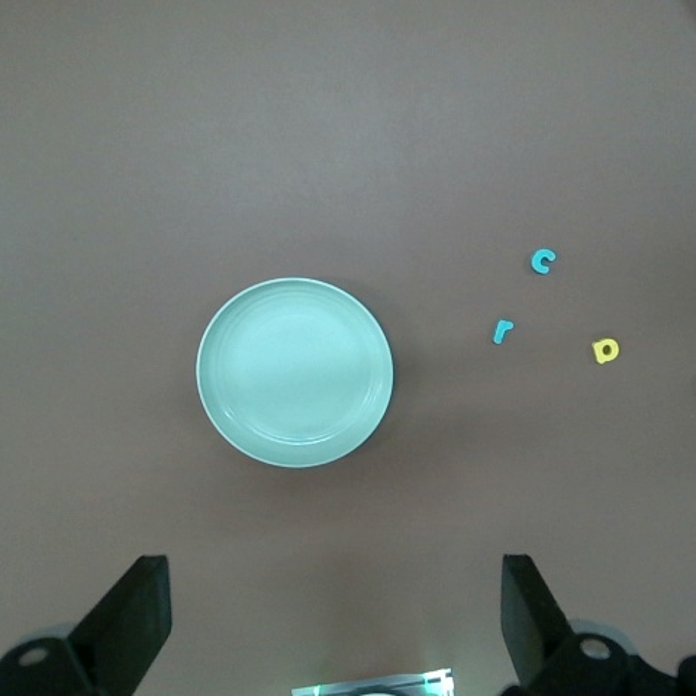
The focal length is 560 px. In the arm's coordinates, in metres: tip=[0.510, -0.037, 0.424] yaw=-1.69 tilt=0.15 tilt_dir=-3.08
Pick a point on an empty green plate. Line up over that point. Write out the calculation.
Empty green plate: pixel (295, 371)
Going straight down, the gripper lands at: (351, 318)
Offset right in the picture ≈ -0.060 m
Offset up in the picture ≈ -0.056 m
Picture right, in the arm's axes = (cos(yaw), sin(yaw)) = (cos(-1.69), sin(-1.69)) = (-0.119, -0.993)
Picture up, in the arm's axes = (-sin(yaw), cos(yaw)) = (0.993, -0.119)
Move = offset right * picture right + offset up * picture up = -0.060 * (-0.119, -0.993) + (-0.056) * (0.993, -0.119) = (-0.048, 0.066) m
New position = tip + move = (0.510, -0.037) + (-0.048, 0.066) = (0.462, 0.029) m
Length of the move = sqrt((-0.048)^2 + 0.066^2) = 0.082 m
Lined up before moving (within 0.02 m)? 0.082 >= 0.02, so no
